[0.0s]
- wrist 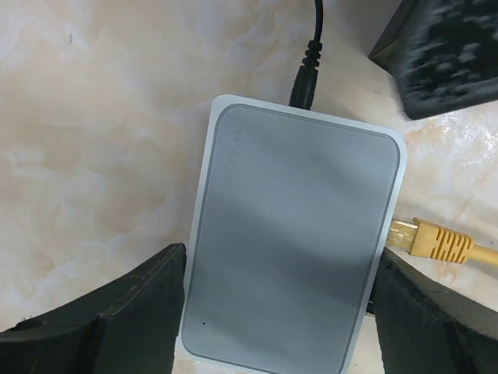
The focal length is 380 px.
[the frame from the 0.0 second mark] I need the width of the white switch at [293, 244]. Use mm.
My estimate is 68 mm.

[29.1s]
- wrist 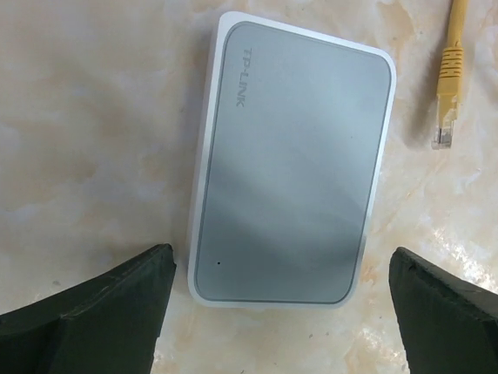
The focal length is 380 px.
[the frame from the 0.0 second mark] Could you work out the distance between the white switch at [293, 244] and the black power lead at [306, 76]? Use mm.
Looks like 59 mm.

